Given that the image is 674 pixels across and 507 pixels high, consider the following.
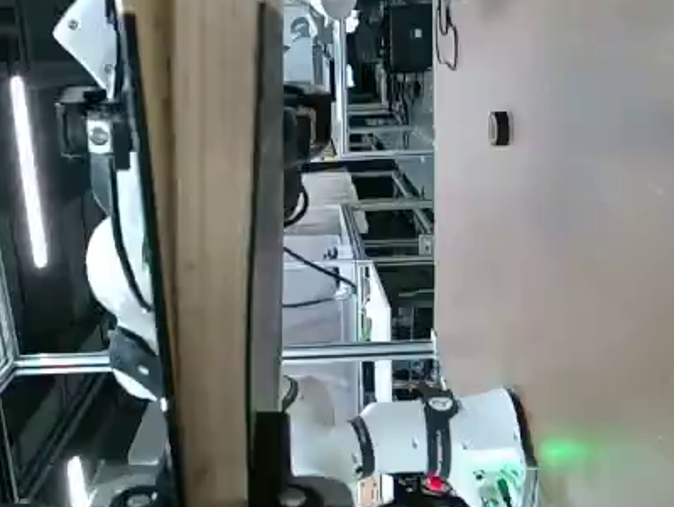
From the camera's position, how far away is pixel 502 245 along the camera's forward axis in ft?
3.630

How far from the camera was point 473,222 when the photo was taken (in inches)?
50.40

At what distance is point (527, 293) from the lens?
0.999 m

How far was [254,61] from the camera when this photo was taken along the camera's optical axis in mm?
88

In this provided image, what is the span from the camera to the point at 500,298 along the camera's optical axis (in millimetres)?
1137

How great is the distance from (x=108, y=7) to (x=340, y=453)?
29.72 inches

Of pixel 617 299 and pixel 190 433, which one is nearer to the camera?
pixel 190 433

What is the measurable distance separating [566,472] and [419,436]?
0.223 meters

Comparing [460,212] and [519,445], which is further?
[460,212]

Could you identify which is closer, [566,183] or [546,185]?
[566,183]

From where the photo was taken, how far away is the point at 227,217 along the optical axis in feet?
0.311

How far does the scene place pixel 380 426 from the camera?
1.053 meters

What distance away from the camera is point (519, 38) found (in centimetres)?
95.8

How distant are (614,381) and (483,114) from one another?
1.887ft

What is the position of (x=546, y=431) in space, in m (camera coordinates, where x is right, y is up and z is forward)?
(0.288, -0.246, 0.959)

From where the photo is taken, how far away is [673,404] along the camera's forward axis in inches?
24.69

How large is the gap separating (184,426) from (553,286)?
85.0 cm

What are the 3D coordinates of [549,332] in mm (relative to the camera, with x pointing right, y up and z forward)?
(285, -105, 924)

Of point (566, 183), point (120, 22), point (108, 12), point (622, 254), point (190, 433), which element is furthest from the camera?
point (566, 183)

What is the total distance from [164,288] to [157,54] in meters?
0.034

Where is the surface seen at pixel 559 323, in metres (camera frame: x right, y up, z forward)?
(0.286, -0.089, 0.887)

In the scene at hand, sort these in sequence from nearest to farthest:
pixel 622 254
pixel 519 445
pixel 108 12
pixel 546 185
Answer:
1. pixel 108 12
2. pixel 622 254
3. pixel 546 185
4. pixel 519 445

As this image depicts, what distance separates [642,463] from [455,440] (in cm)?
38.3
